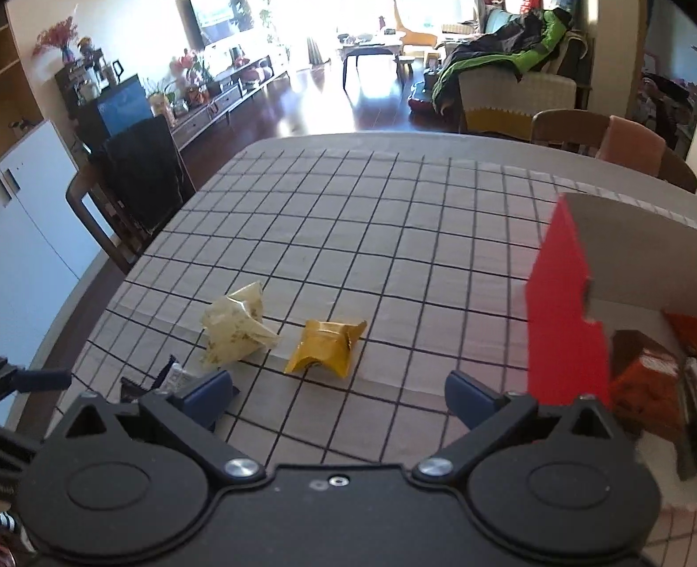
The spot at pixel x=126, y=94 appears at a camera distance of 1446 mm.
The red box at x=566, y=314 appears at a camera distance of 170 mm.
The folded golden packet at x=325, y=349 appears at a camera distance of 236 mm.
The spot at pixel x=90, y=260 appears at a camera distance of 1488 mm.
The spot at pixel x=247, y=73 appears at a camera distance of 2773 mm.
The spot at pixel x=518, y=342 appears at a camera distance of 243 mm.
